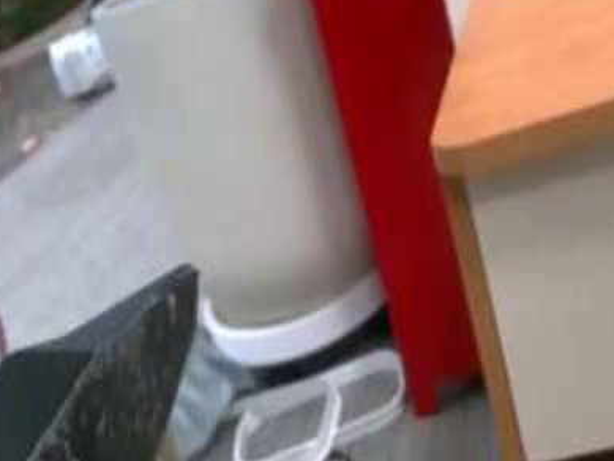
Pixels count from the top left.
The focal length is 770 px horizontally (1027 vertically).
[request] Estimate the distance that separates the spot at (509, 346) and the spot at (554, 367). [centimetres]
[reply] 2.7 centimetres
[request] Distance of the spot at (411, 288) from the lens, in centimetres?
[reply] 99.0 centimetres
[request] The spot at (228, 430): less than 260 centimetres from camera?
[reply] yes
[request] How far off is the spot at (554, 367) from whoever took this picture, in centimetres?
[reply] 41.2 centimetres
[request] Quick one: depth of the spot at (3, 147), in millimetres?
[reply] 3978 millimetres
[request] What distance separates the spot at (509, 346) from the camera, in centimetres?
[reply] 41.5 centimetres
